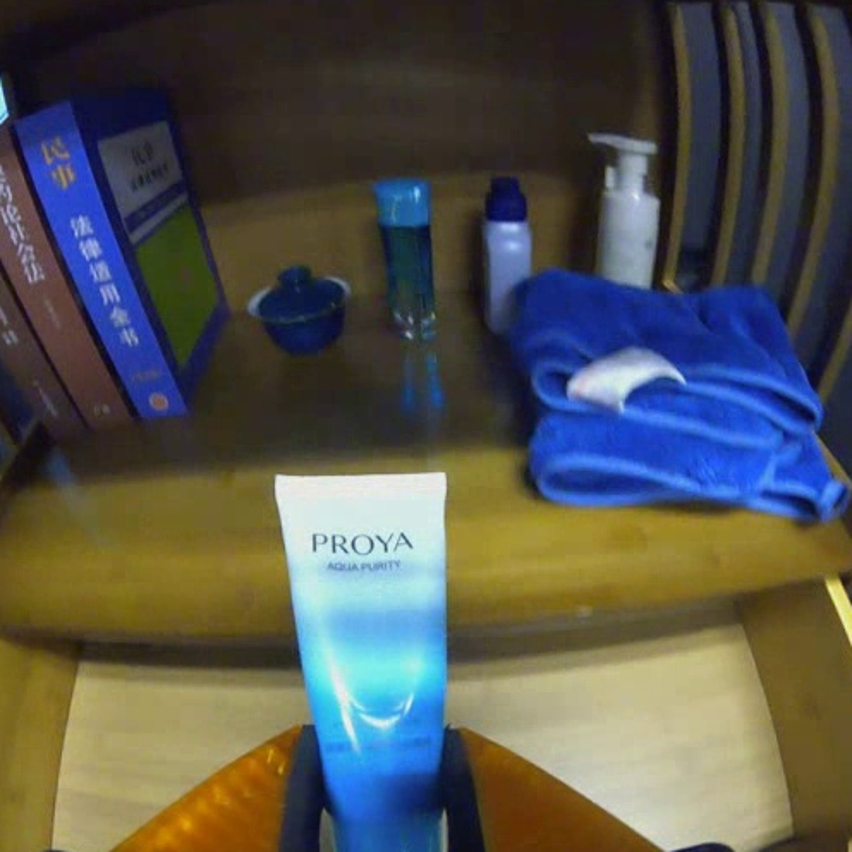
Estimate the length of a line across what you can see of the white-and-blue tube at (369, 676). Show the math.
Real span ≈ 3.4 cm
Opposite edges: (303, 678), (447, 675)
Apparent span = √((447 − 303)² + (678 − 675)²) = 144 px
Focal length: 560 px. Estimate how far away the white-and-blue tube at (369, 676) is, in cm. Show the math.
Distance from the camera = focal length × real span / apparent span = 560 × 3.4 / 144 = 13.2 cm
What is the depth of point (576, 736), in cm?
30.0
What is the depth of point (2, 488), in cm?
32.5
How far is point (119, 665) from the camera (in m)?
0.364
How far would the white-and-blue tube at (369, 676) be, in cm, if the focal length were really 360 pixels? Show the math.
Distance from the camera = focal length × real span / apparent span = 360 × 3.4 / 144 = 8.5 cm
